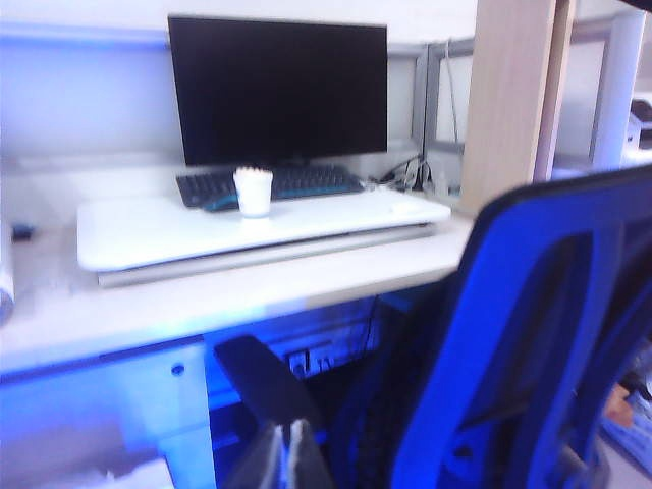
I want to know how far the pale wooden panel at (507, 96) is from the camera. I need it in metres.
1.085 m
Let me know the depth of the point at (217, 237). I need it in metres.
0.836 m
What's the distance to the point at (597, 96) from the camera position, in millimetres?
1044 mm
